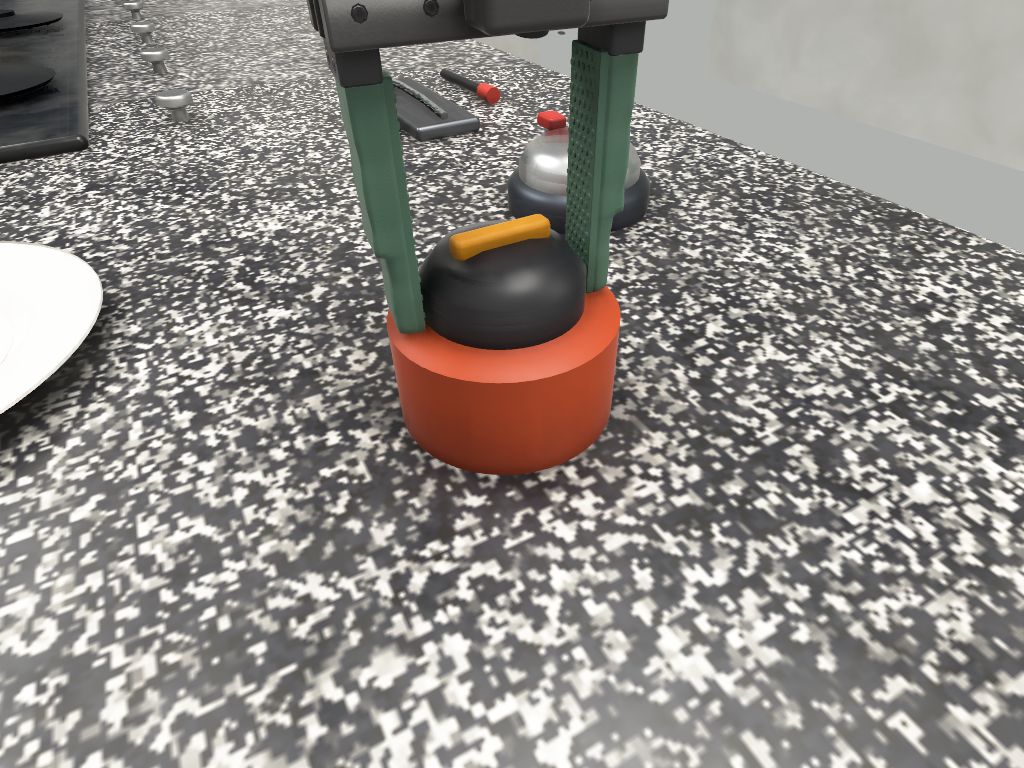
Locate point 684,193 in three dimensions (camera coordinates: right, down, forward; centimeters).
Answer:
(14.0, -15.5, 50.2)

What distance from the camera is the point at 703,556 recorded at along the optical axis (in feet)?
0.775

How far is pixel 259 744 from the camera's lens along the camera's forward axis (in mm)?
188

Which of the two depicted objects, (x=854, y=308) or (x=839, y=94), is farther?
(x=839, y=94)

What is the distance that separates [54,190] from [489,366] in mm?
513

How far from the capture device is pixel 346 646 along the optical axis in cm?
21.1

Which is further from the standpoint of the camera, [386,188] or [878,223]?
[878,223]

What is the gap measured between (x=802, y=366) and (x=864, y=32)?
398.8 cm

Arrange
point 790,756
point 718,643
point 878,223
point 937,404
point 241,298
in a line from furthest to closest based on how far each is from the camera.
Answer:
1. point 878,223
2. point 241,298
3. point 937,404
4. point 718,643
5. point 790,756

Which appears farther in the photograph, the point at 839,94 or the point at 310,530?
the point at 839,94

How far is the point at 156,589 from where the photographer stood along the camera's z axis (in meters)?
0.230

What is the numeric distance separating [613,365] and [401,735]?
164mm

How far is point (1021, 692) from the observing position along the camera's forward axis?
0.195 metres

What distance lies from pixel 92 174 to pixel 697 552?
614 mm

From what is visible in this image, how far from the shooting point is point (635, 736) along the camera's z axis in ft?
0.615

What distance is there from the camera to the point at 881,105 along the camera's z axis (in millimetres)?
3401

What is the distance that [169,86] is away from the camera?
803 millimetres

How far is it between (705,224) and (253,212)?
13.80 inches

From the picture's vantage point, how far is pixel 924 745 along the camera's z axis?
7.24 inches

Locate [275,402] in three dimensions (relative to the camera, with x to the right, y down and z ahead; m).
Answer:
(-0.119, 0.009, 0.311)

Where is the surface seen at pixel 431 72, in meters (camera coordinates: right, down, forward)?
(-0.108, -0.419, 0.831)

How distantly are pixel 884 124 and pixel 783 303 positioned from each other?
12.623ft

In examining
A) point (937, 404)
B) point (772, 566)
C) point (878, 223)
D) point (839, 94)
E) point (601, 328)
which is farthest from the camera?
point (839, 94)
